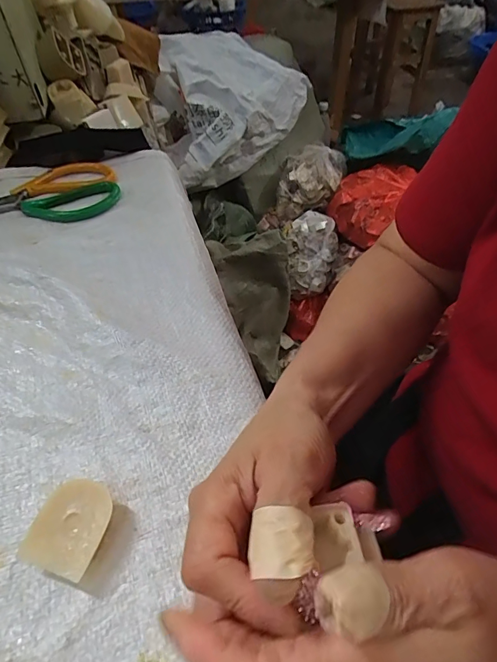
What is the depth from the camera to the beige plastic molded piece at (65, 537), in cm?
23.9
